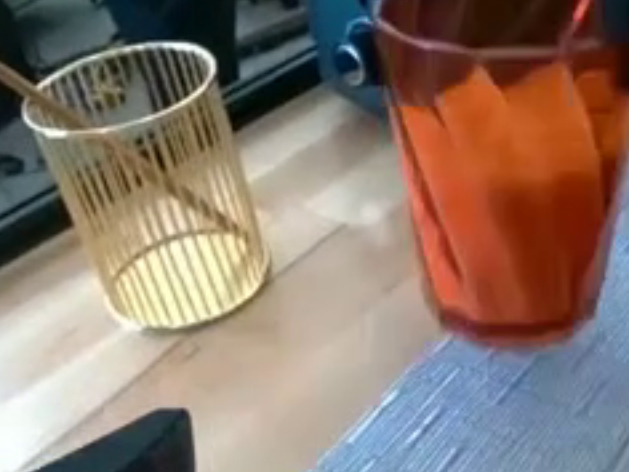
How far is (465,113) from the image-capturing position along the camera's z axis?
0.25m

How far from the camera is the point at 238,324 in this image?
387mm

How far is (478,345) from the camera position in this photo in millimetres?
316

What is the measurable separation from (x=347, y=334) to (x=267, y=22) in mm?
2656

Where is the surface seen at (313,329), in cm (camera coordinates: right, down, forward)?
(0.0, 4.1, 37.4)

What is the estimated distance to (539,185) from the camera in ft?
0.86

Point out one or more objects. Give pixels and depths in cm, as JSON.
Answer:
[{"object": "cup", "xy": [515, 148], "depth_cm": 25.5}]

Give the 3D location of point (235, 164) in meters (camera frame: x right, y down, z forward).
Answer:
(-0.032, -0.030, 0.382)

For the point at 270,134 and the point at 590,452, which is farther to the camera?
the point at 270,134

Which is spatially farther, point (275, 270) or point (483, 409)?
point (275, 270)

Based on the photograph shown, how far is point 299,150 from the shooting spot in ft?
1.66

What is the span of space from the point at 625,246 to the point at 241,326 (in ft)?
0.58

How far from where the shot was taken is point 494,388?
1.064 feet

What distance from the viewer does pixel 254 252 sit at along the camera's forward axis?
0.40m

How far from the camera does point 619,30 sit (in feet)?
0.78

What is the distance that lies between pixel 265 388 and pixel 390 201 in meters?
0.14

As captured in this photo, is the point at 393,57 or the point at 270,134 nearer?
the point at 393,57

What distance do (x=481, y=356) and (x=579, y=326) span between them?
47 millimetres
